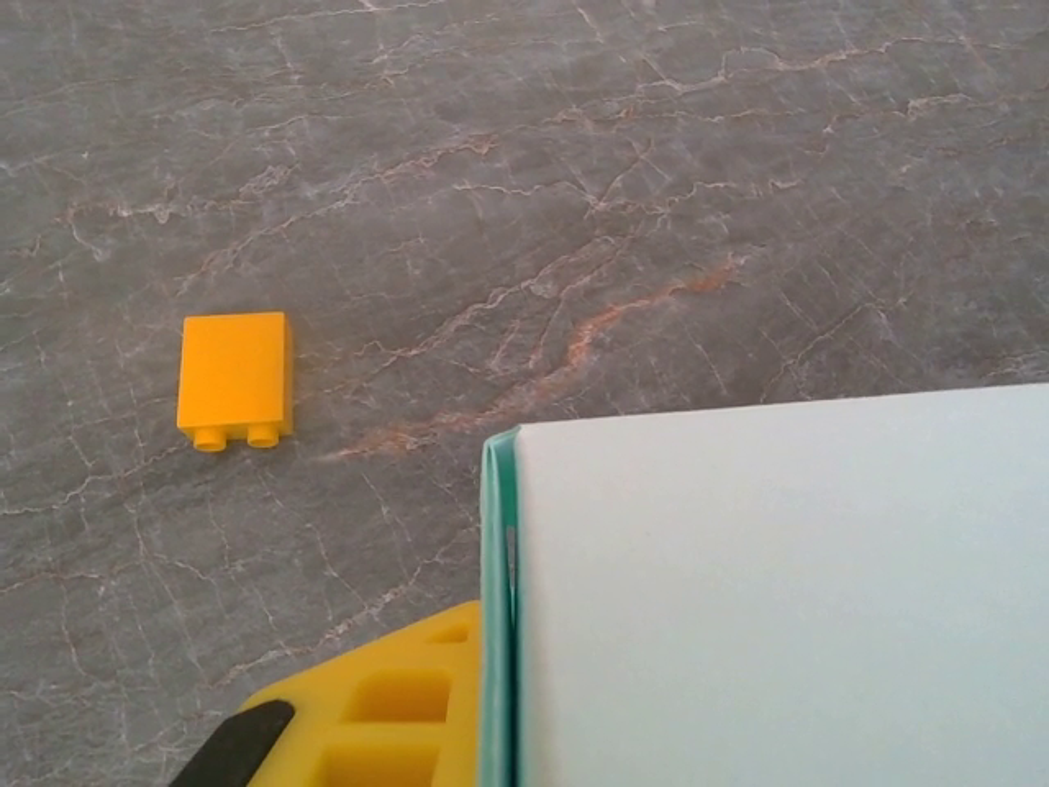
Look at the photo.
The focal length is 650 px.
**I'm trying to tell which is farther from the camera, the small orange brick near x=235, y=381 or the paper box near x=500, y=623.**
the small orange brick

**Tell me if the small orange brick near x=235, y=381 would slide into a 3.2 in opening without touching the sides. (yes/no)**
yes

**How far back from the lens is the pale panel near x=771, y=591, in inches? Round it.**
2 in

